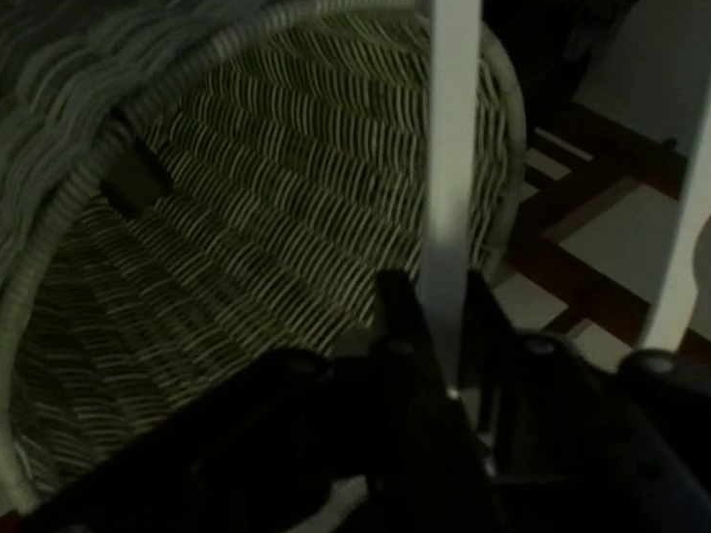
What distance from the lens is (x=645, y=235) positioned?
114.4cm

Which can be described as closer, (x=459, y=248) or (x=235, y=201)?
(x=459, y=248)

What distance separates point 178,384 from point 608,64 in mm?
1077

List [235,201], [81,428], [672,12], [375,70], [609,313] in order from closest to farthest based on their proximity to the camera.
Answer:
1. [81,428]
2. [375,70]
3. [235,201]
4. [609,313]
5. [672,12]

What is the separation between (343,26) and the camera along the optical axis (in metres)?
0.344

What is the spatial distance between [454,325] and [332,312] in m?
0.298

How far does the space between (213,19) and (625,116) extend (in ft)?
3.872

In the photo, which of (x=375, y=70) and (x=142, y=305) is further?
(x=142, y=305)

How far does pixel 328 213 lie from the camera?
46.0 centimetres

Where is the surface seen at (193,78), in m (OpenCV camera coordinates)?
(-0.047, -0.055, 0.202)

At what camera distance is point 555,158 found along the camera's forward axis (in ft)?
3.835

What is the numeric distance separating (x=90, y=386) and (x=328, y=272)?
16.1cm

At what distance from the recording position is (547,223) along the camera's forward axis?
102.5 cm

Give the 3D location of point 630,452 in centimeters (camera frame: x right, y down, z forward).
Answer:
(3.5, 2.4, 9.6)

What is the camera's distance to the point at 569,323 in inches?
38.23

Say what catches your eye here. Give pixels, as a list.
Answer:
- hanger [454,79]

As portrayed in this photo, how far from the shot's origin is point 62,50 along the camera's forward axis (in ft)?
0.822

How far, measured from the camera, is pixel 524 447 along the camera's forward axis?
0.384 feet
